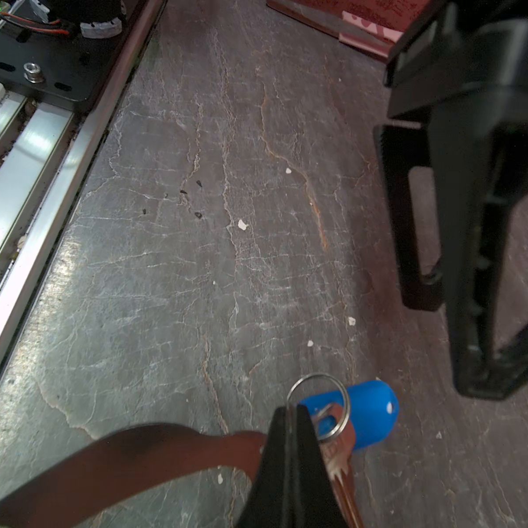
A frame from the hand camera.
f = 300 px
Horizontally, the copper key at column 338, row 448 is offset from the gripper to the right.
In the eye-in-hand camera, the up/down gap between the gripper's aim and the copper key at column 338, row 448 is 9 millimetres down.
The camera sees the copper key at column 338, row 448 at a depth of 98 millimetres.
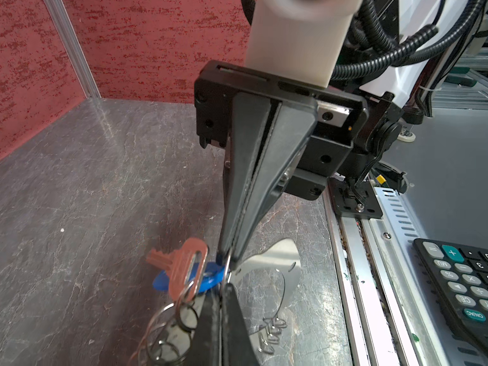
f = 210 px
Horizontally, the black calculator at column 468, row 303 is offset from the gripper to the right.
In the eye-in-hand camera, the up/down gap between the gripper's aim and the black calculator at column 468, row 303 is 132 millimetres down.
The camera sees the black calculator at column 468, row 303 at a depth of 229 millimetres.
